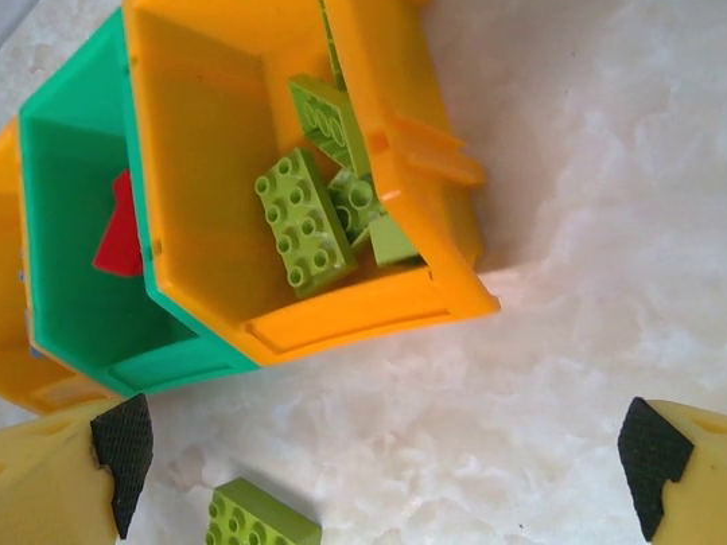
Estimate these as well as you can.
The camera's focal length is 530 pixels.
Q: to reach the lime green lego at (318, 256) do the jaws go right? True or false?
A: False
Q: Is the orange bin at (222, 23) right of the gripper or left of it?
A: Left
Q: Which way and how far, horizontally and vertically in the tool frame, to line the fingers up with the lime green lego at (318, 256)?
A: Left by 2.7cm, down by 4.0cm
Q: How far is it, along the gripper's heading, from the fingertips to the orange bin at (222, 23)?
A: About 21.2cm
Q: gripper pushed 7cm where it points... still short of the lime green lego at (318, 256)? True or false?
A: True
